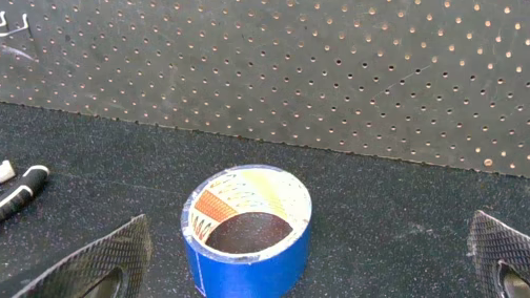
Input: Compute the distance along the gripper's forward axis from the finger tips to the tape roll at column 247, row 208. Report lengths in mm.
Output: It's 143 millimetres.
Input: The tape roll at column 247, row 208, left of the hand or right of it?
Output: Left, as far as I can tell.
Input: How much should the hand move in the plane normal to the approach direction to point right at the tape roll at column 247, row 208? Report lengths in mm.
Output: Move 56 millimetres left and 135 millimetres down.
